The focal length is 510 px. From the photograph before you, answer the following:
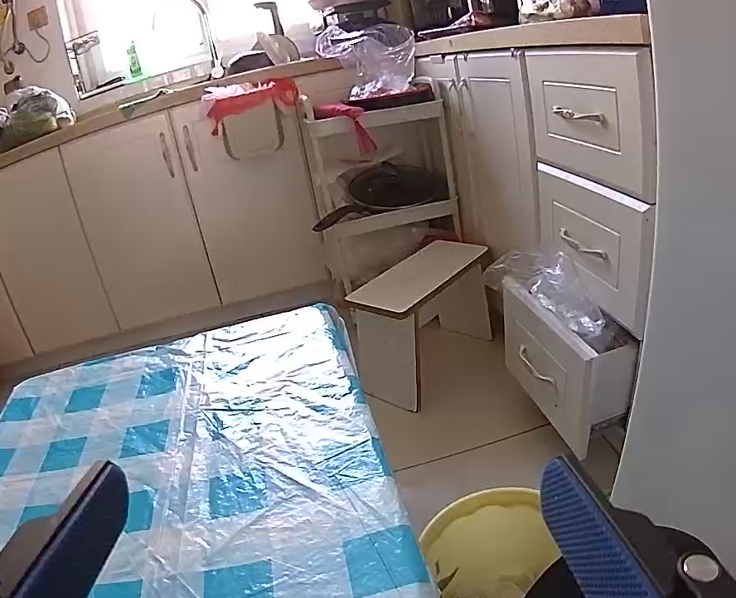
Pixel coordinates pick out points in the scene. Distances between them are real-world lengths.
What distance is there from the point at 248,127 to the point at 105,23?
1.079m

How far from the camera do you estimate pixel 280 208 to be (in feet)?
5.040

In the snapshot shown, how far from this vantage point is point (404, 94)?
4.093 feet

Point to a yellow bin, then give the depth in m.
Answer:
(481,564), 0.586 m

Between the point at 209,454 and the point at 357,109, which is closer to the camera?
the point at 209,454

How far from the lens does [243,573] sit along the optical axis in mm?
338

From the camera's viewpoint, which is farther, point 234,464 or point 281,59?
point 281,59

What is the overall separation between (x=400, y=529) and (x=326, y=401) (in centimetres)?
19.6

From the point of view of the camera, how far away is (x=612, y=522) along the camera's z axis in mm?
84

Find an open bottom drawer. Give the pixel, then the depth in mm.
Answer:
(568, 347), 792 mm

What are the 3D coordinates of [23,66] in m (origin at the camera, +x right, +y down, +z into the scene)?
(-1.377, -0.975, 1.572)

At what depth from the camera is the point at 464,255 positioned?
4.107ft

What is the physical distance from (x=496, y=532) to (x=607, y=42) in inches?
26.65

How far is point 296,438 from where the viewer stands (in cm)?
48.0

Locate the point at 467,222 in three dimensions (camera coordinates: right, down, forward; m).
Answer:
(0.275, -0.211, 1.387)

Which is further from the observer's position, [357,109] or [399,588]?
[357,109]

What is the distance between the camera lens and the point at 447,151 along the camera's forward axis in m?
1.346

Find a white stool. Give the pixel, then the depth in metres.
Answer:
(418,298), 1.072 metres

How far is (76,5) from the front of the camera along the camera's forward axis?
1.627 metres

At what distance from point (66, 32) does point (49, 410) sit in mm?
1791
